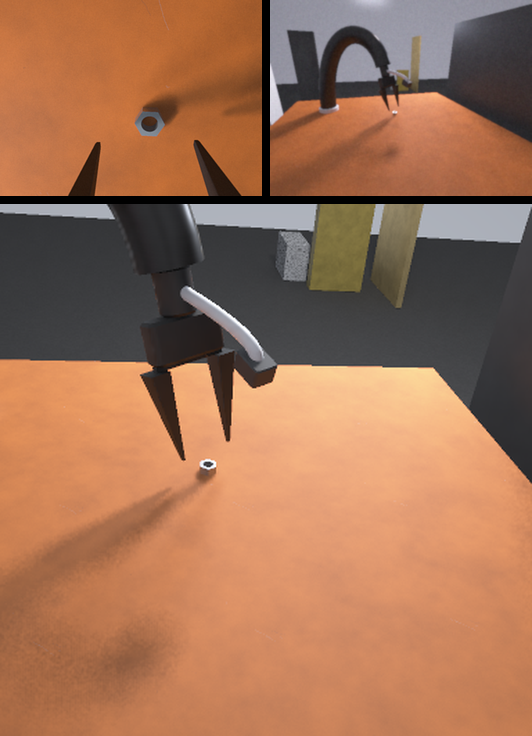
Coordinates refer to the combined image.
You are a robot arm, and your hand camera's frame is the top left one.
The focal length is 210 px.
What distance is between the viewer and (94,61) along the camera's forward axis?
15.5cm

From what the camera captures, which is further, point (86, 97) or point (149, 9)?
point (86, 97)

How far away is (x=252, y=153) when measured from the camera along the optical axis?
168 millimetres

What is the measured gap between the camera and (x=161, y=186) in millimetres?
184

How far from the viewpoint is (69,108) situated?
16.8 cm

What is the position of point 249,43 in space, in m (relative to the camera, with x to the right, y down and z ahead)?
(0.080, -0.037, 0.144)

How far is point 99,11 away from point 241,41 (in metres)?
0.098

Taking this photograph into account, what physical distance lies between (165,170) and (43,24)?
0.147 metres

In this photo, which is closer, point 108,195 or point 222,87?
point 222,87

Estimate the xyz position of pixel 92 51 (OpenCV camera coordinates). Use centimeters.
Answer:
(-2.7, -3.4, 15.3)

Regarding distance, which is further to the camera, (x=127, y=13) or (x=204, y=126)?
(x=204, y=126)

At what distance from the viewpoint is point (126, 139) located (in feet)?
0.566

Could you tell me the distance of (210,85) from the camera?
15.4 cm

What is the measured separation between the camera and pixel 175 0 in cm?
13.9

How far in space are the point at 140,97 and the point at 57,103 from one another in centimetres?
6.5

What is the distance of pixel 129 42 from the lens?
0.491 ft

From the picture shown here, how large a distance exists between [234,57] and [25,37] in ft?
0.485
